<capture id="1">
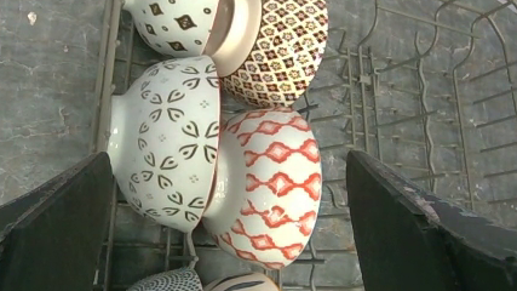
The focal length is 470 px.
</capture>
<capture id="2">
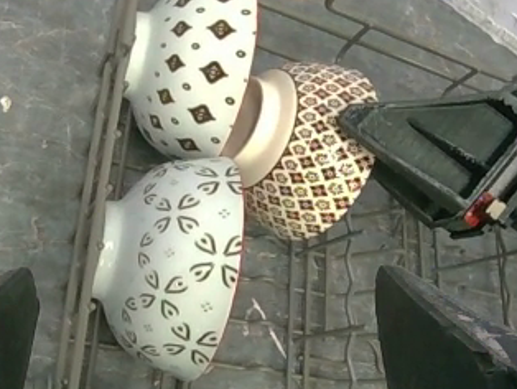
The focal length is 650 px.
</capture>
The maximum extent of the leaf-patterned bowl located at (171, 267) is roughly 97 mm.
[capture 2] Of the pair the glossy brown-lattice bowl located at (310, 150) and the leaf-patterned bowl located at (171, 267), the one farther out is the glossy brown-lattice bowl.
